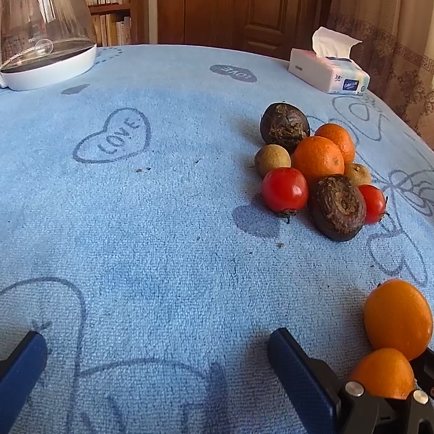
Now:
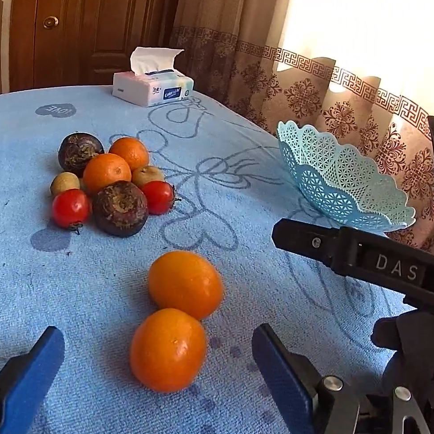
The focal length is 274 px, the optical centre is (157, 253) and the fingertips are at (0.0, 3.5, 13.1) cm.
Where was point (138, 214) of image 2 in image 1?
[358, 220]
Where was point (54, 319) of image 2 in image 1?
[260, 327]
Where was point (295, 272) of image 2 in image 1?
out of view
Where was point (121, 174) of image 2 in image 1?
[338, 167]
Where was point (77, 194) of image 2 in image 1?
[296, 176]
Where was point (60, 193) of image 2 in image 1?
[273, 168]
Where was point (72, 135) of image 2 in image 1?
[280, 104]
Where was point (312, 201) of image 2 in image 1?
out of view
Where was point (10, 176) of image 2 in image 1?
[198, 131]
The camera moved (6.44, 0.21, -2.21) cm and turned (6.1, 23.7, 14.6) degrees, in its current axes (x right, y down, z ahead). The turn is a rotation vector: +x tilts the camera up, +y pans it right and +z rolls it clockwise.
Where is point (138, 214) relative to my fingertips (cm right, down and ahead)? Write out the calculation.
In image 1: (358, 220)
Lens distortion: too large to triangulate
Depth by eye ≈ 19.2 cm
Right of the camera = (x - centre x) × depth / focal length = (138 - 157) × 19.2 / 274 = -1.3 cm
Down from the camera = (y - centre y) × depth / focal length = (214 - 253) × 19.2 / 274 = -2.7 cm
Offset = (right, down, depth) - fingertips = (-1.3, -2.7, 19.2) - (0.0, 3.5, 13.1) = (-1.3, -6.2, 6.1) cm
Between the fingers? no
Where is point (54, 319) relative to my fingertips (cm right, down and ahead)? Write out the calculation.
In image 1: (260, 327)
Lens distortion: too large to triangulate
Depth by eye ≈ 14.3 cm
Right of the camera ≈ -5.8 cm
Down from the camera ≈ 3.7 cm
Offset = (right, down, depth) - fingertips = (-5.8, 3.7, 14.3) - (0.0, 3.5, 13.1) = (-5.8, 0.2, 1.2) cm
Between the fingers? no
